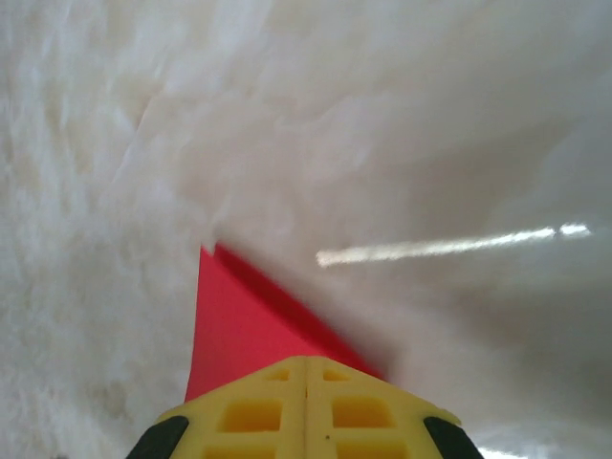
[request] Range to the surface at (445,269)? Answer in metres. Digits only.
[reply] 0.102
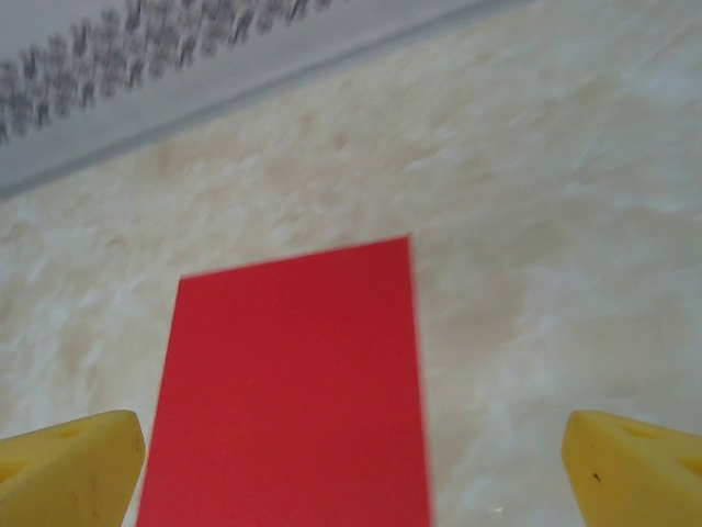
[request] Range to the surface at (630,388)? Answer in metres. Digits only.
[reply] 0.215
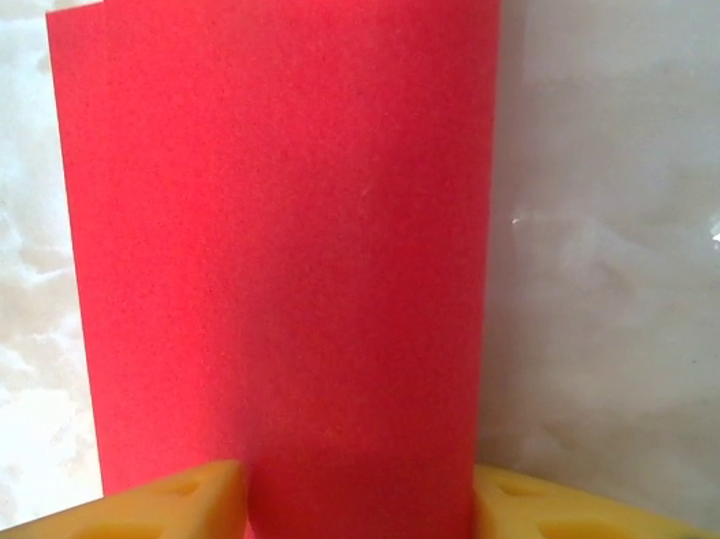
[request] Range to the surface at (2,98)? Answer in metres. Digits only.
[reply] 0.117
